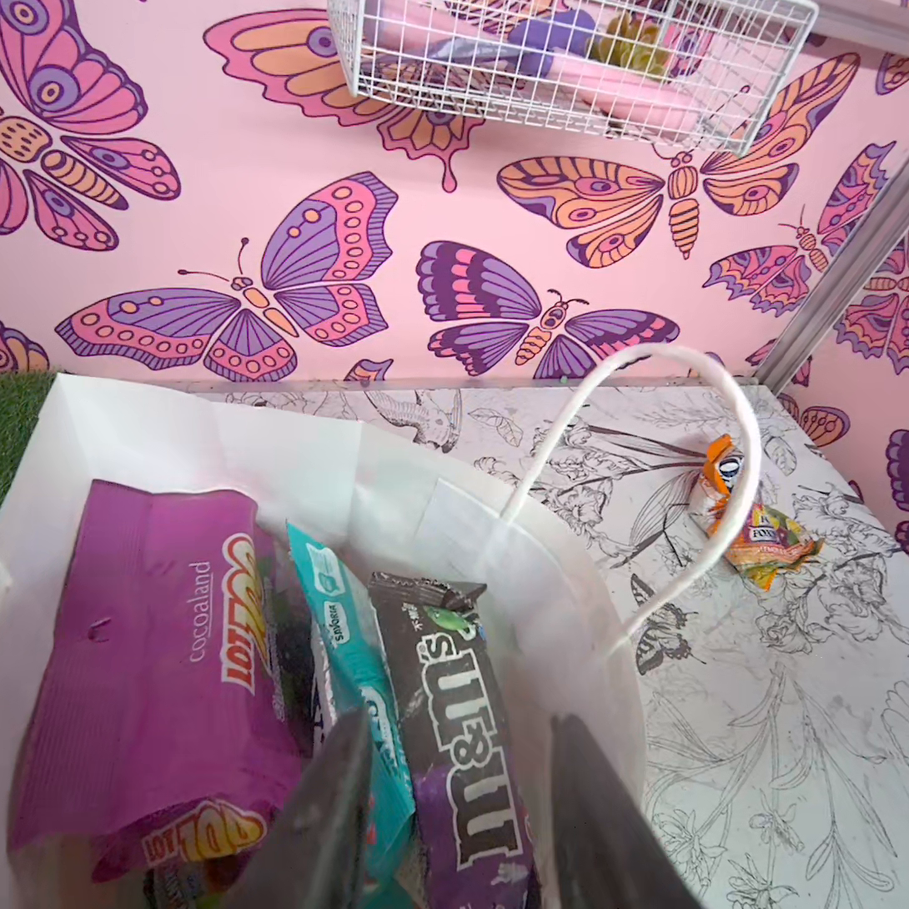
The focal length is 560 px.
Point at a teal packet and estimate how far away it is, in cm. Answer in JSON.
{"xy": [337, 598], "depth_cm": 24.1}
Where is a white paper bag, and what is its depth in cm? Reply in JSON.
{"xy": [415, 514], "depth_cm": 24.9}
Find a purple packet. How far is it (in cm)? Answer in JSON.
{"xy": [159, 765], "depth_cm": 16.5}
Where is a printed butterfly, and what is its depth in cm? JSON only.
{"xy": [326, 251], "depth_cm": 53.5}
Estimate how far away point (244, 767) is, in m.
0.172
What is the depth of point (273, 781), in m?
0.178
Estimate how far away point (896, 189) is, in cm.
67.5
